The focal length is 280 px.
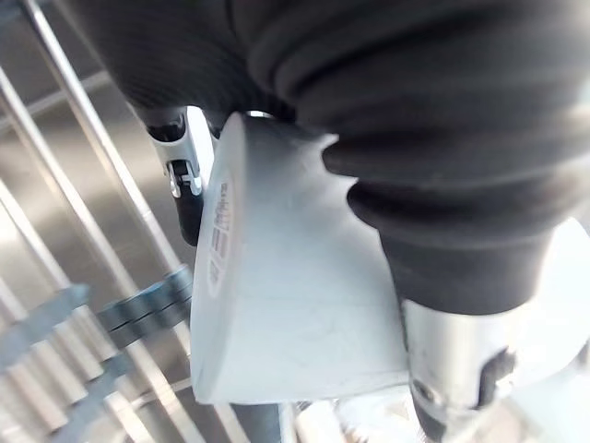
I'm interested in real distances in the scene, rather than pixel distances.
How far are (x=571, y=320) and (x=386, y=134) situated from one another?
95 mm

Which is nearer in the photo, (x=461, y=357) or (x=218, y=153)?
(x=461, y=357)

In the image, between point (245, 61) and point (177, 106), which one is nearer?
point (245, 61)

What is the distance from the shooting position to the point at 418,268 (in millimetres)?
67

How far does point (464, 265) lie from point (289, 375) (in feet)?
0.173

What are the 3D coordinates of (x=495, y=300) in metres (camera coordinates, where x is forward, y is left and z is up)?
(0.063, -0.044, -0.016)

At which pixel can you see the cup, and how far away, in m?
(295, 305), 0.074 m

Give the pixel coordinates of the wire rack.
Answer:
[98, 245]

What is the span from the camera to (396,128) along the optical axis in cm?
5.2

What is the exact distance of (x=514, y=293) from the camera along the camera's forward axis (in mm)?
62

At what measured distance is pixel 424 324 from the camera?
0.074 m

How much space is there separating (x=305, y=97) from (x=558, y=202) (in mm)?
56

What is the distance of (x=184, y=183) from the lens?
0.128 meters

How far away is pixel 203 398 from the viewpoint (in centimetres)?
8.1

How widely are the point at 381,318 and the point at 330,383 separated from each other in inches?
0.95

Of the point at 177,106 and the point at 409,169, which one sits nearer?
the point at 409,169

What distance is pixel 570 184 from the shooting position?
54mm

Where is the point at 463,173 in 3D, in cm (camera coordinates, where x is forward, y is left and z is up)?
(5.1, -3.0, 1.0)

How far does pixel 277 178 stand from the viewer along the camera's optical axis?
0.079 m
